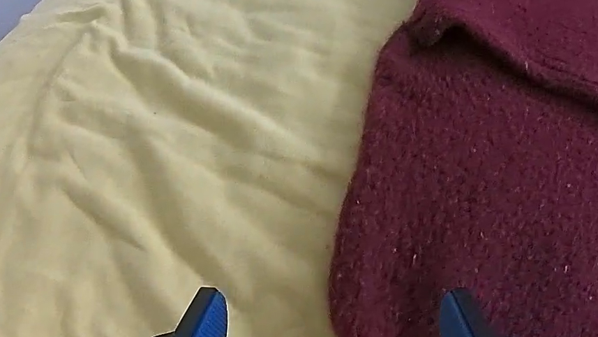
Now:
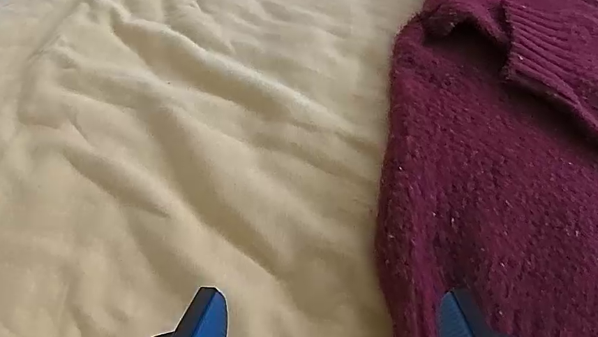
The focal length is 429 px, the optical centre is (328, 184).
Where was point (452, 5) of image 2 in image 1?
[439, 10]
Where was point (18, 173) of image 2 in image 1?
[25, 204]
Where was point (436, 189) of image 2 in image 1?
[398, 223]
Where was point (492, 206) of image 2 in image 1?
[463, 240]
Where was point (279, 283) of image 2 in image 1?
[236, 315]
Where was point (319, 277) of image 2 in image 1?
[273, 312]
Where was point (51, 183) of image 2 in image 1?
[51, 214]
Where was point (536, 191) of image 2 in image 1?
[520, 221]
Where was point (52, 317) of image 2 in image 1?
[48, 335]
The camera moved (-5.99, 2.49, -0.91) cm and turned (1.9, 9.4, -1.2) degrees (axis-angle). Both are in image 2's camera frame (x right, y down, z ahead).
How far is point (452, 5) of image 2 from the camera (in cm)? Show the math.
Match in image 1: (439, 10)
Lens distortion: too large to triangulate
Depth by eye ≈ 28.9 cm
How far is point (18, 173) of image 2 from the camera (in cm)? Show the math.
Match in image 1: (25, 204)
Lens distortion: too large to triangulate
Depth by eye ≈ 22.6 cm
